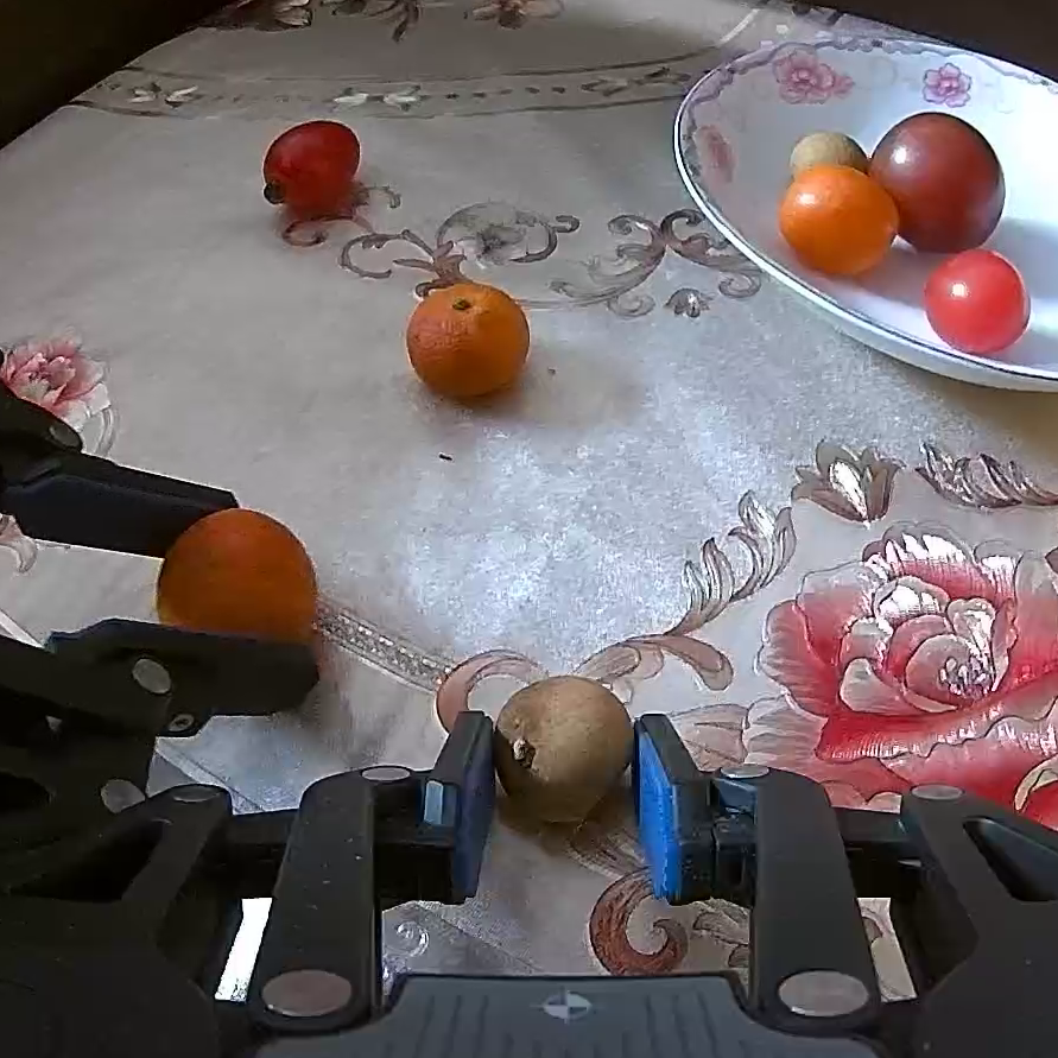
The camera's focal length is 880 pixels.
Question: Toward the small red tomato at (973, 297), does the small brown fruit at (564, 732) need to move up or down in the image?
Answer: up

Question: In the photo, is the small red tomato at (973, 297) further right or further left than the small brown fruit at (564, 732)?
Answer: right

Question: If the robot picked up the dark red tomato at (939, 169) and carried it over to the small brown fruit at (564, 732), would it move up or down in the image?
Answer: down

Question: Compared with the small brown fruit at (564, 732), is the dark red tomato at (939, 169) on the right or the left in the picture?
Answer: right

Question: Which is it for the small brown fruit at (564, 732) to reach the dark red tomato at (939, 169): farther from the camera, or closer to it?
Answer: farther

